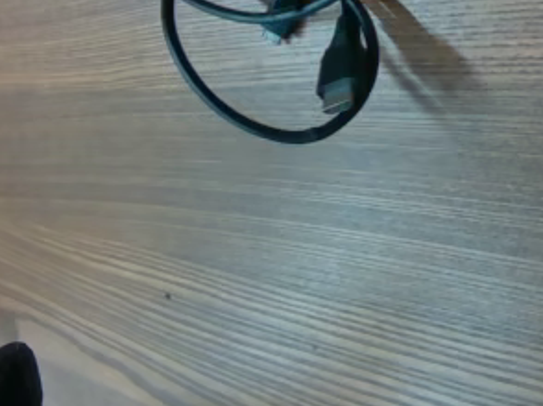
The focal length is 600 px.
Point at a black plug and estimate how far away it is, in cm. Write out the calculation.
Location: (342, 65)
Opposite edges: (336, 113), (352, 11)
Apparent size = sqrt((352 - 336)^2 + (113 - 11)^2) = 103 px
True size: about 4.8 cm
Depth = focal length * true size / apparent size = 600 * 4.8 / 103 = 28.0 cm
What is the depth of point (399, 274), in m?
0.308
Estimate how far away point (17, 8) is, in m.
0.448
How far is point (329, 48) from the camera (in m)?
0.281
